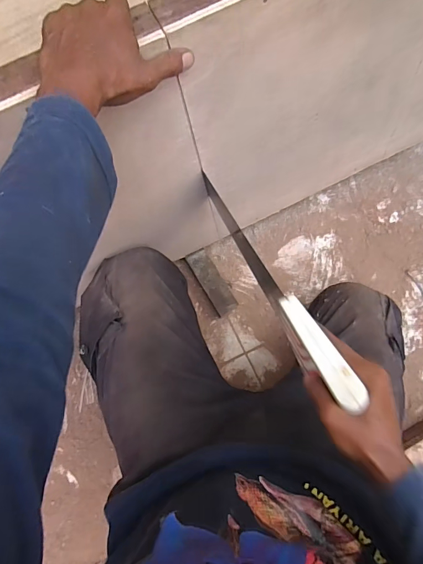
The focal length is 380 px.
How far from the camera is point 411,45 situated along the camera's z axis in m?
0.51

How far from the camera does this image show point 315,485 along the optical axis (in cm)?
41.1

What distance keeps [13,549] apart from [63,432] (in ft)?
2.04

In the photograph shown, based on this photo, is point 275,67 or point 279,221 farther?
point 279,221

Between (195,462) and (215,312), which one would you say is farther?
(215,312)

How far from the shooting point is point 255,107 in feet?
1.57

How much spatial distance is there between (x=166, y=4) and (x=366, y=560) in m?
0.57

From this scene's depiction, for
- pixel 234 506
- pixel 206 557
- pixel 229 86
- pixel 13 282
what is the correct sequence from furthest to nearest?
pixel 229 86 > pixel 234 506 > pixel 206 557 > pixel 13 282

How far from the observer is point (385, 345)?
0.57 m

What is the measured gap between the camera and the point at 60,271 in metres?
0.26

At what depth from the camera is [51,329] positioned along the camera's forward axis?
242 mm

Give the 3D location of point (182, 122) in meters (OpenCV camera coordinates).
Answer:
(-0.034, -0.189, 0.448)

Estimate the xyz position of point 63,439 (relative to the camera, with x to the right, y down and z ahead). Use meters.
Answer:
(-0.287, 0.306, 0.736)

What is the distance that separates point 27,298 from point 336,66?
1.523ft

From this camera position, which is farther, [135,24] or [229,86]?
[229,86]

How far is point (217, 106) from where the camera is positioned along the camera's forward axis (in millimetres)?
446

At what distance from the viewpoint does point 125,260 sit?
0.57 m

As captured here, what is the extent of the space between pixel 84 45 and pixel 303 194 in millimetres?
487

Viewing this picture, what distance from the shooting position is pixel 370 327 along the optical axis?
1.911ft

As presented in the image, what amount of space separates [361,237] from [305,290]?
0.505 ft

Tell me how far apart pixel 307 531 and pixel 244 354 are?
0.38m

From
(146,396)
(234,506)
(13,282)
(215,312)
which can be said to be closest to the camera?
(13,282)

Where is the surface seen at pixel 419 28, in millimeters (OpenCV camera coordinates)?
(269, -327, 489)
